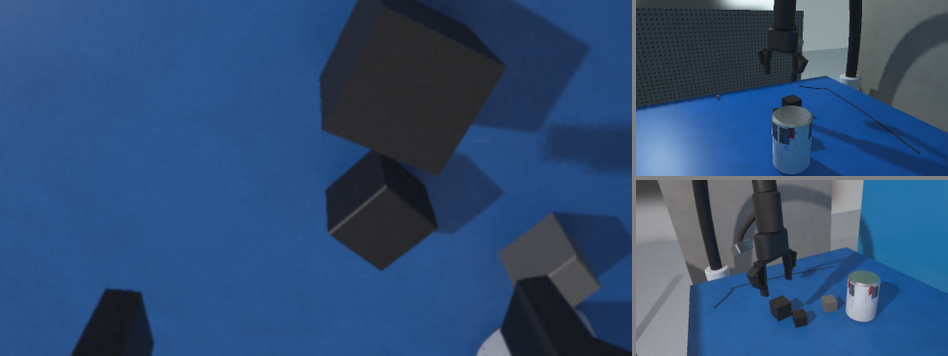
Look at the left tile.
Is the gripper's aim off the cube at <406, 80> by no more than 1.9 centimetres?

No

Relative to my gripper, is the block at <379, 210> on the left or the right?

Right

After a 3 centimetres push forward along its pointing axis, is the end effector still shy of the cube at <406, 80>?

Yes

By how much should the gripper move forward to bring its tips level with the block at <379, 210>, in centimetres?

Approx. 7.9 centimetres

